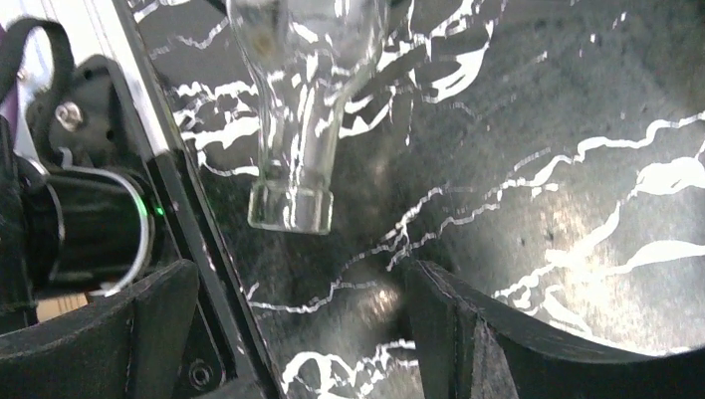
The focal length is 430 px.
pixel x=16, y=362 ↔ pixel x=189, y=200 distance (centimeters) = 17.3
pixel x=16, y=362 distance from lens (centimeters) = 5.7
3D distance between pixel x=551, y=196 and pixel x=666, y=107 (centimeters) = 5.1
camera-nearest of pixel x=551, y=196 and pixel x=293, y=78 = pixel x=293, y=78
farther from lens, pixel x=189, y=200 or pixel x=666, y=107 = pixel x=189, y=200
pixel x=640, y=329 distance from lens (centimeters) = 16.7
